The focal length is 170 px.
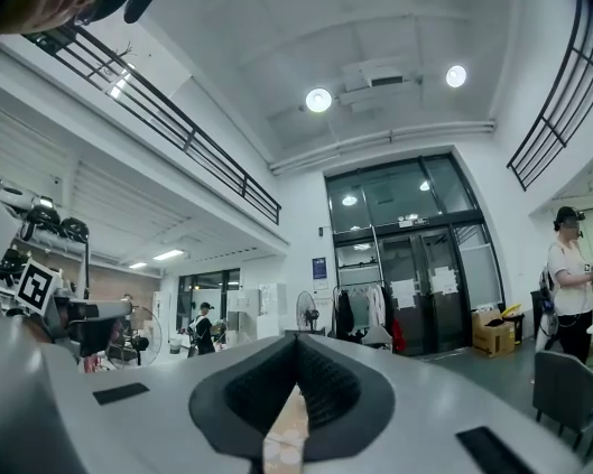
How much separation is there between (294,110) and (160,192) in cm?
404.1

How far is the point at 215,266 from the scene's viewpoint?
4.86 metres

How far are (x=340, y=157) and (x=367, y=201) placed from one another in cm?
143.5

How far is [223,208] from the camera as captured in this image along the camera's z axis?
237.7 centimetres

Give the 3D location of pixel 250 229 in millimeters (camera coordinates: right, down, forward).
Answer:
(-796, -141, 2891)

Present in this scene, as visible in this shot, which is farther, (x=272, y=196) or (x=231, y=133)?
(x=272, y=196)

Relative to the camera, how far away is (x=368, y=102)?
3.26 metres

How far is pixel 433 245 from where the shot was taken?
309.7 centimetres

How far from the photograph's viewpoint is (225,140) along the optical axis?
10.353ft

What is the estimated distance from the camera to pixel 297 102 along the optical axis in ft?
12.60

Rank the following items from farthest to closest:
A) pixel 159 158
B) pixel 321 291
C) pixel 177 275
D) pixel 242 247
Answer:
pixel 177 275
pixel 242 247
pixel 321 291
pixel 159 158

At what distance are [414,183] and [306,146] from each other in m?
3.26

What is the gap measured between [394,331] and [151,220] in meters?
4.82

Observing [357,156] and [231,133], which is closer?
[231,133]

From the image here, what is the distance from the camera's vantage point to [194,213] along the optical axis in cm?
212.4

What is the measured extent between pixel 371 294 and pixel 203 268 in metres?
4.97

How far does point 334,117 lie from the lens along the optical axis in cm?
418.6

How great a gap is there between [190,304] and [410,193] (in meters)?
7.58

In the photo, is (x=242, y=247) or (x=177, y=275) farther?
(x=177, y=275)

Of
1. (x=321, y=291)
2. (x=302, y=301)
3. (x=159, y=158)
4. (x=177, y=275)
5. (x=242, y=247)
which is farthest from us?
(x=177, y=275)

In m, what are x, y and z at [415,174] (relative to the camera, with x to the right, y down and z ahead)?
(3.114, -1.707, 3.858)

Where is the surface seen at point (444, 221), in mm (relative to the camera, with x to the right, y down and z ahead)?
(3281, -410, 3085)

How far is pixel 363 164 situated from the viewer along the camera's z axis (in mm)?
4270
